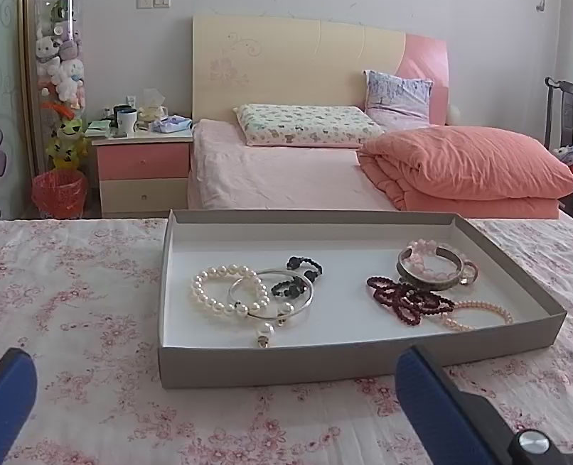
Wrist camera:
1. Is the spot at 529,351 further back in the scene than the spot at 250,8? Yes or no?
no
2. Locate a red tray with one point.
no red tray in this image
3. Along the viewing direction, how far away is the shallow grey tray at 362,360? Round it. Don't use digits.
twenty-seven centimetres
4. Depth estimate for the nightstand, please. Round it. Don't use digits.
one hundred ninety-four centimetres
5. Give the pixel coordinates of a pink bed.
288,180
